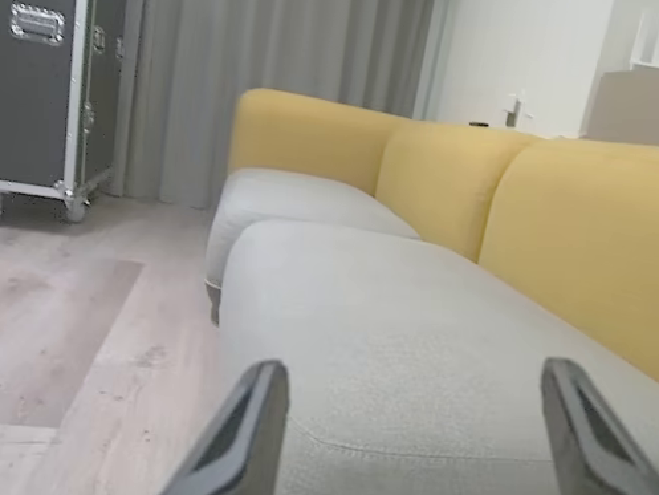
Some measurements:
The spot at pixel (28, 425) is it farther from camera than the spot at pixel (436, 215)? Answer yes or no. Answer: No
How far away from the viewer does the spot at pixel (285, 162) sit (metres)? Use a full sentence. Answer: Along the camera's viewing axis, the spot at pixel (285, 162) is 2.80 metres out.
What is the distance between the camera and the spot at pixel (276, 142) (metres)? Use a full sentence. Answer: The camera depth at the spot at pixel (276, 142) is 2.79 metres.
Can you tell how far the spot at pixel (255, 17) is from the camera (metres)? Use a full sentence. Answer: From the viewpoint of this photo, the spot at pixel (255, 17) is 3.48 metres away.
Looking at this photo, what's the depth of the spot at pixel (464, 327) (metres)? Use a full sentence. Answer: In this image, the depth of the spot at pixel (464, 327) is roughly 0.83 metres.
How far into the scene is the spot at pixel (607, 166), counting from the camera (metres)? Use a full sentence. Answer: The range from the camera to the spot at pixel (607, 166) is 1.20 metres.
How long would a straight line from the spot at pixel (607, 166) to the spot at pixel (276, 142) be (metres)? Use a full sentence. Answer: Taking depth into account, the spot at pixel (607, 166) and the spot at pixel (276, 142) are 1.77 metres apart.
